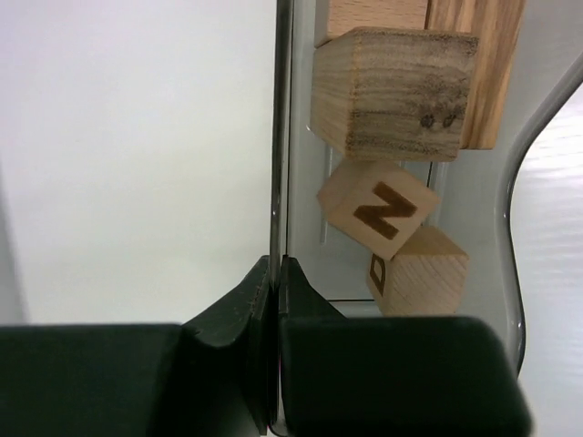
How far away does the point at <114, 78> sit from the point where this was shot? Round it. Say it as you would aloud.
twelve inches
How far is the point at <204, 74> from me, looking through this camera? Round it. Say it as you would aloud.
ten inches
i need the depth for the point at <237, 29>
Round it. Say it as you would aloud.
nine inches
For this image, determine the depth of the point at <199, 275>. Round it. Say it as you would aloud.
eleven inches
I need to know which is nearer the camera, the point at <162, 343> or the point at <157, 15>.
the point at <162, 343>
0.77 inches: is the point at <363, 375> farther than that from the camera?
yes
